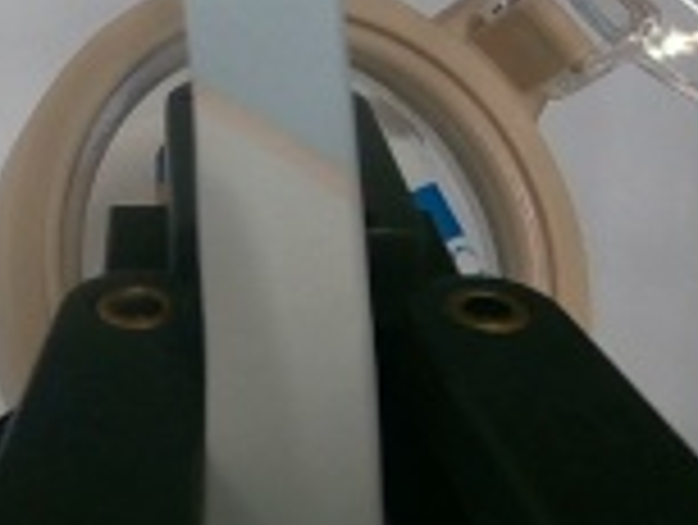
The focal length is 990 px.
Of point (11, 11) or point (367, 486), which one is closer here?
point (367, 486)

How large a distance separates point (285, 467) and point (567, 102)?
21.6 cm

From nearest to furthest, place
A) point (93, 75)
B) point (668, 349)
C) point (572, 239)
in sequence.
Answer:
point (93, 75) < point (572, 239) < point (668, 349)

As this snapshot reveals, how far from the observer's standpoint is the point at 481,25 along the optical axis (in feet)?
0.47

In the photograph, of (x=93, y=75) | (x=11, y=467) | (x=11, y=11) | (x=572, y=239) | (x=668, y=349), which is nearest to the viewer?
(x=11, y=467)

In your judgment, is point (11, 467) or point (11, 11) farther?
point (11, 11)

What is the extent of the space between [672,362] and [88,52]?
196 millimetres

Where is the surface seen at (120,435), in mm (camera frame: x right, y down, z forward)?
(-15, 11, 65)

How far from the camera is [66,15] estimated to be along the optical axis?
0.693ft

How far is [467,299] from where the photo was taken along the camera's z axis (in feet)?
0.27

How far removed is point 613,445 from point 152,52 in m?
0.07

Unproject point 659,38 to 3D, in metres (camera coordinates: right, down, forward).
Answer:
(0.039, -0.029, 0.132)

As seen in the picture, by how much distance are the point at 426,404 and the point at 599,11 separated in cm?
7.5

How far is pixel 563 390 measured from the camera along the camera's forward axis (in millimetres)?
73

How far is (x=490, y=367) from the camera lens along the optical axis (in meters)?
0.07

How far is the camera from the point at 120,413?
0.07 m

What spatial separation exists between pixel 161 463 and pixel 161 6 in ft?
0.24

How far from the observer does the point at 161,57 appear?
0.12m

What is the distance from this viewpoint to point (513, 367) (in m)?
0.08

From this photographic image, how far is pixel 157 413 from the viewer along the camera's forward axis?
67 millimetres

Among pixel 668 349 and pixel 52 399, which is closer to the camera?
pixel 52 399

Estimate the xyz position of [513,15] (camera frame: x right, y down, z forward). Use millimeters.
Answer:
(22, -34, 139)
